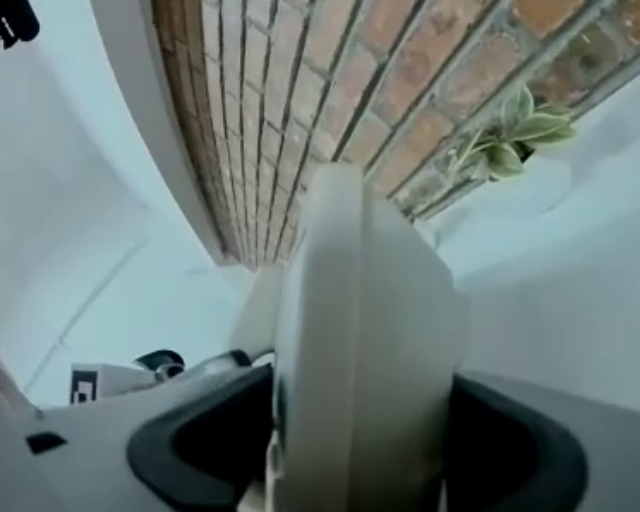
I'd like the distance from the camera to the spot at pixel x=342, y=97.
31.5 cm
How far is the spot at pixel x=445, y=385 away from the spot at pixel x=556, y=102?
26.1 cm
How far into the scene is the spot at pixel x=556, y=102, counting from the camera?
15.5 cm
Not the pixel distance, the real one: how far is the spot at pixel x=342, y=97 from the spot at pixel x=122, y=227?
244.2 cm
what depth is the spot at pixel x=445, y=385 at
8.5 cm
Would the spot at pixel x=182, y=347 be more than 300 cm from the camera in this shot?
no
